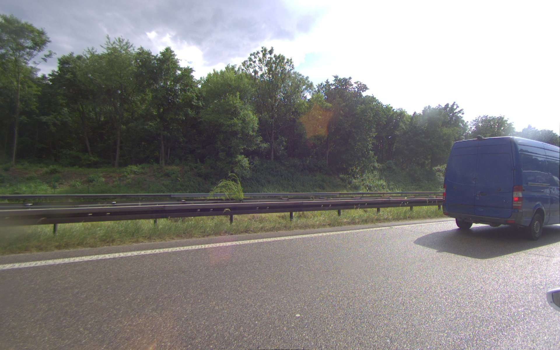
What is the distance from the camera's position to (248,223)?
7.77 meters

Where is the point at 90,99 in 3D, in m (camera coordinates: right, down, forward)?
(-27.05, -10.47, 40.51)

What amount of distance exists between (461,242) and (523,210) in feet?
8.30

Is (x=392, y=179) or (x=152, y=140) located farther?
(x=392, y=179)

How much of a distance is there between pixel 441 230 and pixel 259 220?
16.8 feet

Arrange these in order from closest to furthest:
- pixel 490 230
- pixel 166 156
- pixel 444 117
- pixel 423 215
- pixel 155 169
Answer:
pixel 490 230 → pixel 423 215 → pixel 155 169 → pixel 166 156 → pixel 444 117

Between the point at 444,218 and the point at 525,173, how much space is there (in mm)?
2212

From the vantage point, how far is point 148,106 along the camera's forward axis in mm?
33916

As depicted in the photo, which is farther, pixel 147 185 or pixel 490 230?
pixel 147 185

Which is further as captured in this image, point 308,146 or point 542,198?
point 308,146

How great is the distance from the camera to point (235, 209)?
25.6 feet

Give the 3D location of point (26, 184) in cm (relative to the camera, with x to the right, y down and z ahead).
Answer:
(-2275, 64, 2554)

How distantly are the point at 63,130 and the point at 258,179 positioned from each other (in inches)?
1357

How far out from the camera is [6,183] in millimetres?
25617

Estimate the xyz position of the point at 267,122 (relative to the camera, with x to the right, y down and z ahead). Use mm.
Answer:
(-2212, -8103, 44762)

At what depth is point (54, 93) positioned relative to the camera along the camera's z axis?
3825 cm

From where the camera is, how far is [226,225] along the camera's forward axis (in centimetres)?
736

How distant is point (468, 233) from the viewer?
770 centimetres

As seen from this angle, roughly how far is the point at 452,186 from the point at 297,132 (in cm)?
4401

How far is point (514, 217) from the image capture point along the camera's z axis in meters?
7.08

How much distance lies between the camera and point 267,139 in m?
45.7

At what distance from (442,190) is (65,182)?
3233 centimetres

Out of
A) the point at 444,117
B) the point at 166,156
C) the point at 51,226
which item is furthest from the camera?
the point at 444,117
